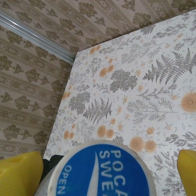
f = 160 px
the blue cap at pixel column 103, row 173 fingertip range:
2.4cm
